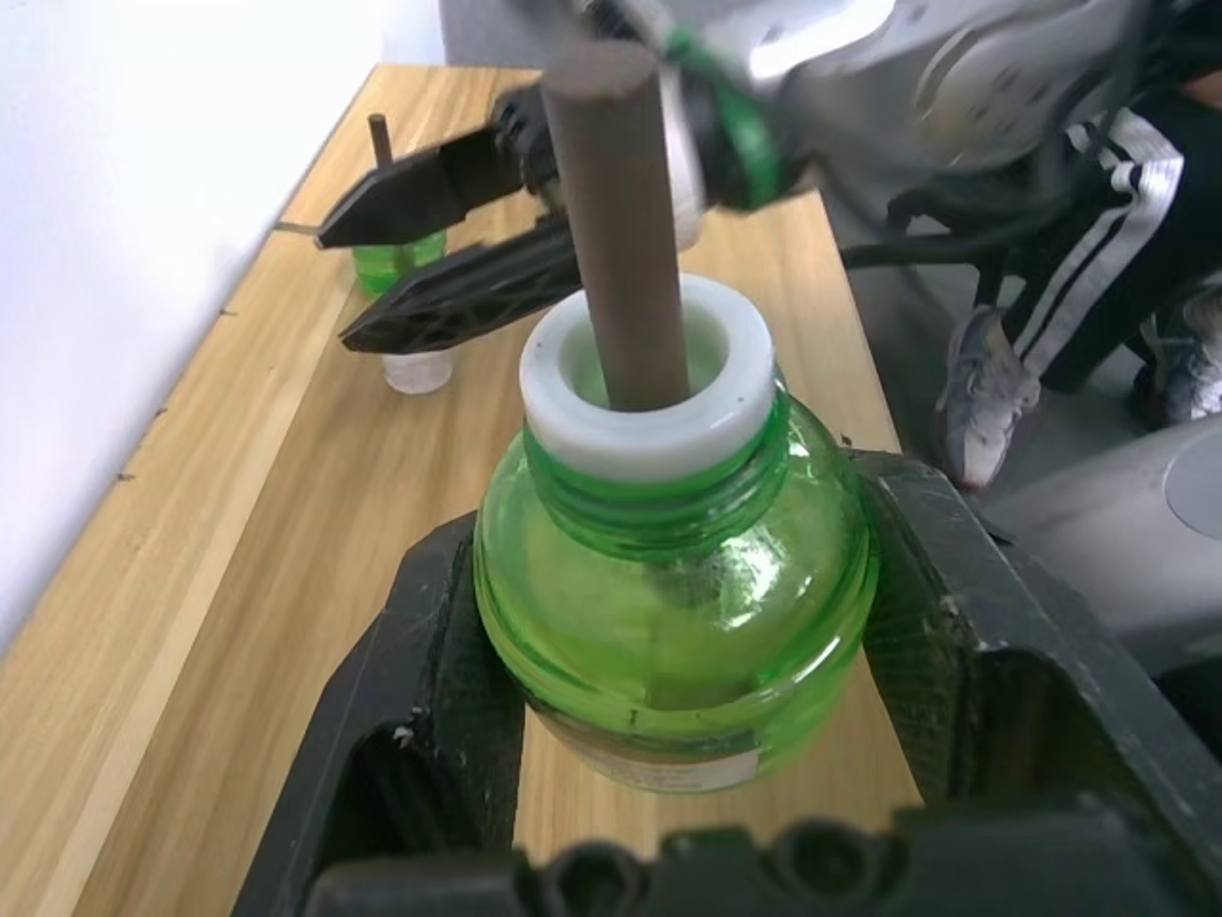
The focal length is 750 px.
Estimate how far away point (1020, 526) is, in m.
0.352
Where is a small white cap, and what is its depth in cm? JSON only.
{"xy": [413, 373], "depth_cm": 33.0}
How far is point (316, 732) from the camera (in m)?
0.063
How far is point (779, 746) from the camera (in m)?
0.076
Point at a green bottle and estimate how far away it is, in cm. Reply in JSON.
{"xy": [676, 562], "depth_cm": 6.9}
